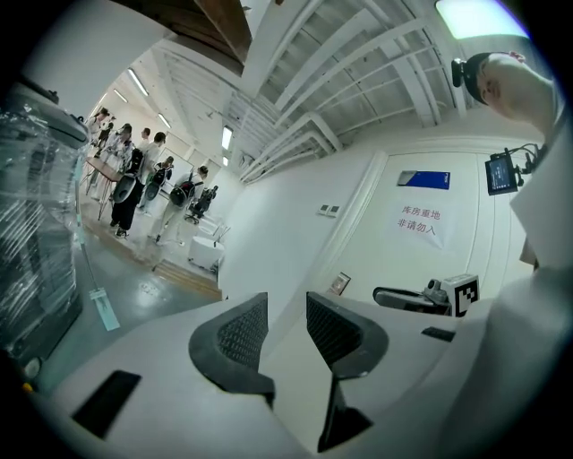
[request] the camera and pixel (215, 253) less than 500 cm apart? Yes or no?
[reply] yes
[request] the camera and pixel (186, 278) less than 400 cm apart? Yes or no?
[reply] yes
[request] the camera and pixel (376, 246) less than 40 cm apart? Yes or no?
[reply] no
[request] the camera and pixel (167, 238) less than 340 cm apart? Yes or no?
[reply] yes
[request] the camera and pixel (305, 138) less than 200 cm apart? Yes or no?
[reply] yes
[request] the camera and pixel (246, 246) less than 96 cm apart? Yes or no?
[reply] no
